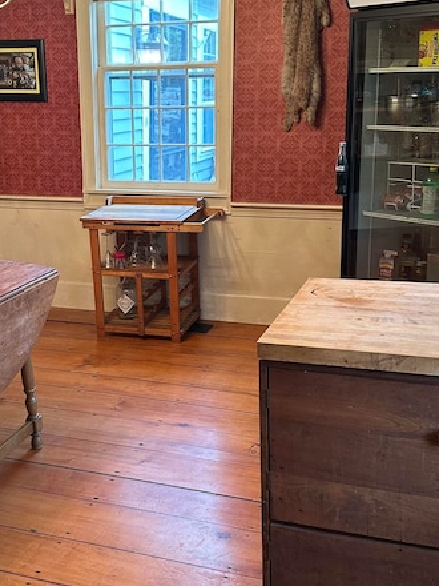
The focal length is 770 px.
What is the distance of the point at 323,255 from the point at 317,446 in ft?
9.37

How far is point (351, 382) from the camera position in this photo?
1579 millimetres

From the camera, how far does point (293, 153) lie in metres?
4.33

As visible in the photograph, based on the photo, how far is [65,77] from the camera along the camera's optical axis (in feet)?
15.2

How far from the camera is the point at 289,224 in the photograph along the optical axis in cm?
444

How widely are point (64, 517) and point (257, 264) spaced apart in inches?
91.4

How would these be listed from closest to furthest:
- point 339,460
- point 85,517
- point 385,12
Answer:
point 339,460 < point 85,517 < point 385,12

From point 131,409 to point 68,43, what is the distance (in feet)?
7.80

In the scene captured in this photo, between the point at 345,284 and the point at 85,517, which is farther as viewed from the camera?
the point at 85,517

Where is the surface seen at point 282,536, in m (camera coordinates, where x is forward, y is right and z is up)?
(1.70, 0.14, -0.53)

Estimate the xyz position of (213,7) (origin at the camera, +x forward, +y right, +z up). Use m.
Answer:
(4.35, -0.04, 1.61)

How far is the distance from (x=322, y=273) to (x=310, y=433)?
2884mm

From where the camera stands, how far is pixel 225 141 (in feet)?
14.6

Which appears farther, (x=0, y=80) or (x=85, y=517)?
(x=0, y=80)

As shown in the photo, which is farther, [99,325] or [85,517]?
[99,325]

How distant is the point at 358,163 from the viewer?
11.9 feet

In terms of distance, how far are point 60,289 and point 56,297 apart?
83mm

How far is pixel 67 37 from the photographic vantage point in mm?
4564

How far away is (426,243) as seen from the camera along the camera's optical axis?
3670 mm

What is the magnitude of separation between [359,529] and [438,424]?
29 centimetres

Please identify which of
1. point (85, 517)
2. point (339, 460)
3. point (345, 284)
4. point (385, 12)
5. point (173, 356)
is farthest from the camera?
point (173, 356)

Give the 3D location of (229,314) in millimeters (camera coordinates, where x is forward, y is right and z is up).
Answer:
(4691, 56, -133)

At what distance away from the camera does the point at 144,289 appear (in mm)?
4669
